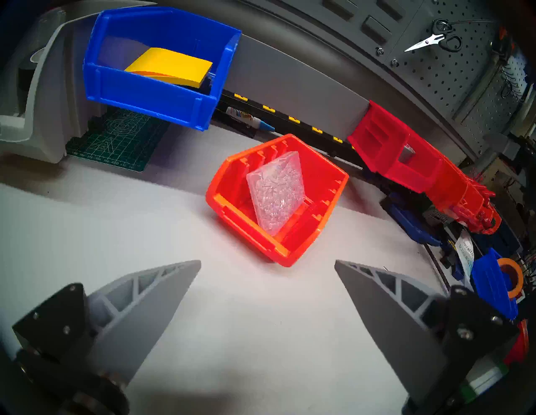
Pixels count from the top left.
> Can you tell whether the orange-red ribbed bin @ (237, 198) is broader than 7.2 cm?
Yes.
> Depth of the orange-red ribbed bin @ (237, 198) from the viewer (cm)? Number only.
23.0
